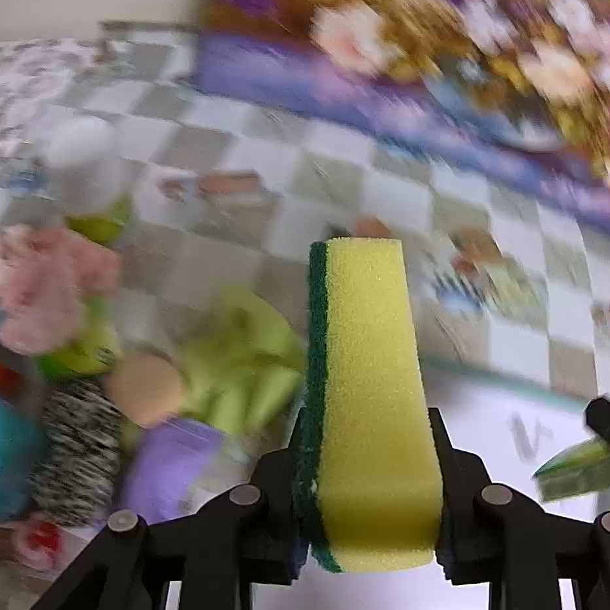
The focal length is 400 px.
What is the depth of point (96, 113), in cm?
32.0
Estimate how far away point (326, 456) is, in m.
0.08
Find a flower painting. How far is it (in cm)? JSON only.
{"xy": [539, 18], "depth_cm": 27.9}
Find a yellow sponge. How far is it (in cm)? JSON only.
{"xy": [368, 492], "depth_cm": 7.5}
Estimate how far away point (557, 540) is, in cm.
6.5
